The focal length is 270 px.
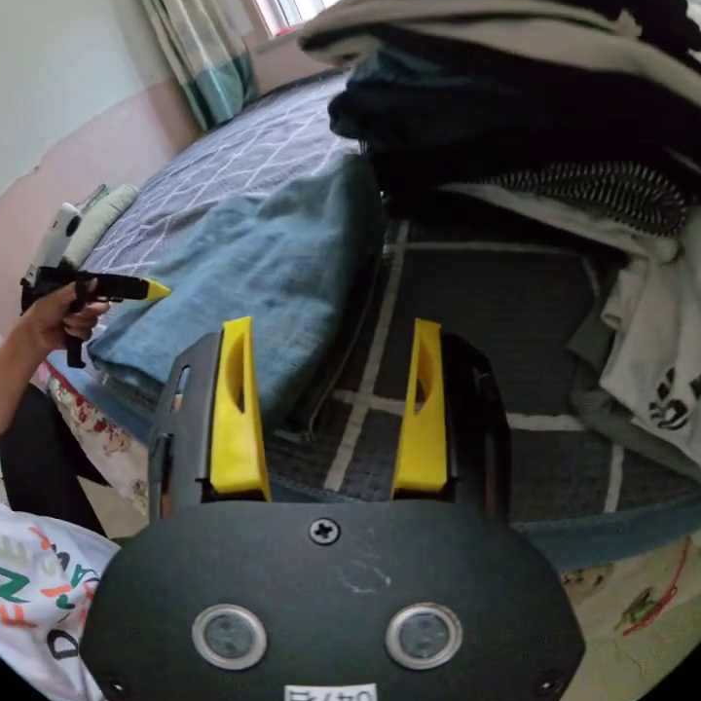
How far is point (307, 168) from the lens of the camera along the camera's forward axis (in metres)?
0.404

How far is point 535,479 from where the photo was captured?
0.125 meters

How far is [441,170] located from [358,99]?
7.9 centimetres

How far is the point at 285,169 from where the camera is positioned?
42.9 cm

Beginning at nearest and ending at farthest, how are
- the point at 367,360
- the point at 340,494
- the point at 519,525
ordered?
the point at 519,525 → the point at 340,494 → the point at 367,360

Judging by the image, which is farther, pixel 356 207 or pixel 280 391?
pixel 356 207

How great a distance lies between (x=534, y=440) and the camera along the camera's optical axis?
0.135m

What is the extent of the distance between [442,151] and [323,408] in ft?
0.645

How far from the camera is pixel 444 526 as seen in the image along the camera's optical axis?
4.9 cm

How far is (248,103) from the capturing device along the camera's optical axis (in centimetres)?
123.5

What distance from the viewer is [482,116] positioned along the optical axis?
0.361 feet

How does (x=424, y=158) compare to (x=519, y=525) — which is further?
(x=424, y=158)

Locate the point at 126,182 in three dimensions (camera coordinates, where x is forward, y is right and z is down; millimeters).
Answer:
(981, -1219, -867)

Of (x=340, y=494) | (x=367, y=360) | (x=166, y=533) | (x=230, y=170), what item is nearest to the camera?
(x=166, y=533)

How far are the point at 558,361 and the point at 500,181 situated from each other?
0.432 ft

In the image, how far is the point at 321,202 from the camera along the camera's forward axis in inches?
7.21

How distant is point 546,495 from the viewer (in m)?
0.118

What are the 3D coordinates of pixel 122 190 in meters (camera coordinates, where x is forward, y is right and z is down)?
(0.762, -0.957, -0.637)

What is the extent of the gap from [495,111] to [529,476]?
207mm

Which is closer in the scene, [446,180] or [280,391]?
[280,391]

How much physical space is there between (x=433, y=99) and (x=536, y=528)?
0.247m

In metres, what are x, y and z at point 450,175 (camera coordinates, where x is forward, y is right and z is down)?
(0.167, 0.075, -0.126)

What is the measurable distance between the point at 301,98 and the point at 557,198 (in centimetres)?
127.2
